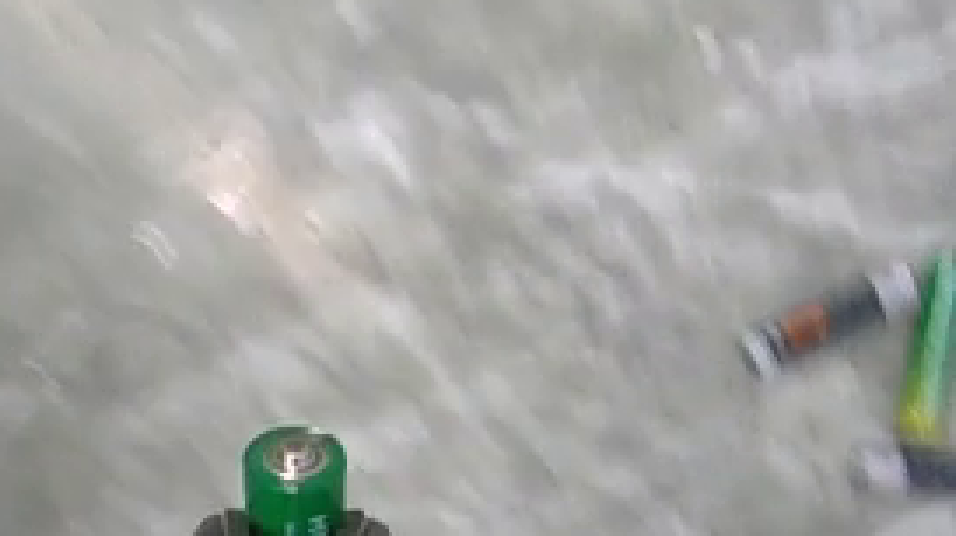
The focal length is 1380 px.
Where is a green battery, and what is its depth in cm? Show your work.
Position in the image: (936, 345)
Edge pixels: (917, 443), (952, 254)
Span in pixels = √((952 − 917)² + (443 − 254)²) = 192 px
Real span ≈ 4.6 cm
Depth = focal length × real span ÷ span in pixels = 1380 × 4.6 ÷ 192 = 33.1 cm
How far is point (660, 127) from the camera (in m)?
0.333
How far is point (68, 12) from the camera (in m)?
0.338
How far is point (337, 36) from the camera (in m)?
0.336
